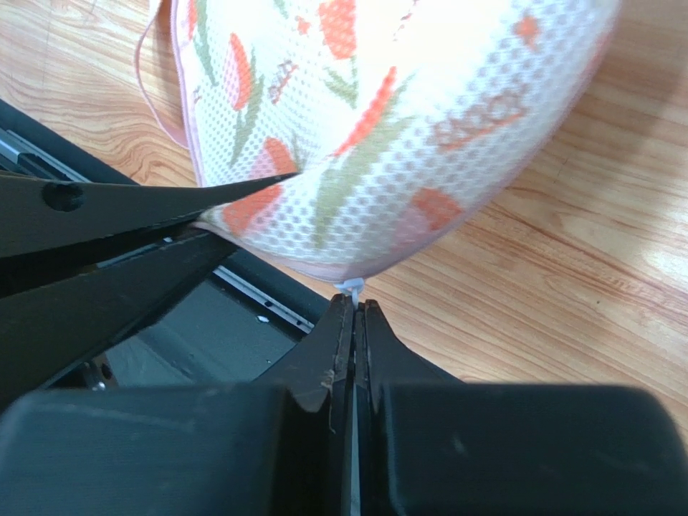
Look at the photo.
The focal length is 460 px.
- From the viewpoint of this shot, is point (22, 286) under 6 cm away? Yes or no?
- No.
- Which one's further back, point (173, 147) or point (381, 239)?
- Point (173, 147) is deeper.
- How far away does point (85, 249) sit from the point where this was shot, in centimeters?
- Somewhere near 11.4 cm.
